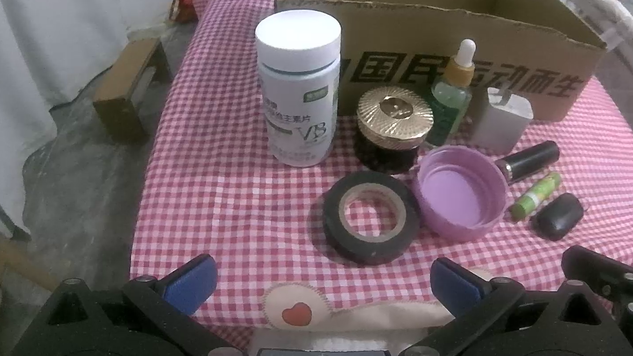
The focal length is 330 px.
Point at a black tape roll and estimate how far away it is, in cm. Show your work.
Location: (365, 250)
Endpoints: (323, 217), (419, 217)
Span in the image = 419 - 323 = 96 px
Real span ≈ 6.4 cm
Distance from the camera = focal length · real span / span in the image = 330 · 6.4 / 96 = 22.0 cm
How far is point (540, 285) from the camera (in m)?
0.194
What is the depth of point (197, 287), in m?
0.115
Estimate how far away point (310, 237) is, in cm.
22.5
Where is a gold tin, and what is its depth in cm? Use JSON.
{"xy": [395, 117], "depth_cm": 23.7}
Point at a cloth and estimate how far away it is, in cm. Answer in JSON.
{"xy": [217, 194], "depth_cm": 23.9}
